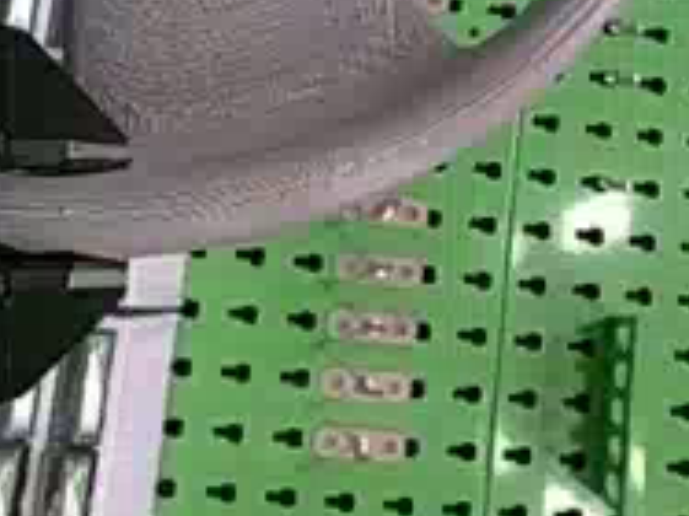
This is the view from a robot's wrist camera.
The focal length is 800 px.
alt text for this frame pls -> Blurry wrist-camera view of dark gripper jaws beside a large grey rounded object and a green panel full of keyhole-shaped holes.
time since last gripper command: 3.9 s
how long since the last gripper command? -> The last gripper command was 3.9 s ago.
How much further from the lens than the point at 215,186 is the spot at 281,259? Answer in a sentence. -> The offset in depth of the spot at 281,259 relative to the point at 215,186 is 56.6 centimetres.
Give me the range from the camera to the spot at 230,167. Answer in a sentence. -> Measured from the camera, the spot at 230,167 is 14.3 centimetres away.
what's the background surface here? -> It's a glossy green panel with rows of dark keyhole-shaped holes.
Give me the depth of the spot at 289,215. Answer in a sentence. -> Along the camera's viewing axis, the spot at 289,215 is 14.5 centimetres out.
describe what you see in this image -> Two dark jaws come in from the left, a big grey curved object fills much of the top, and behind it is a perforated green panel with a column of small pale strips and a green slotted piece on the right.
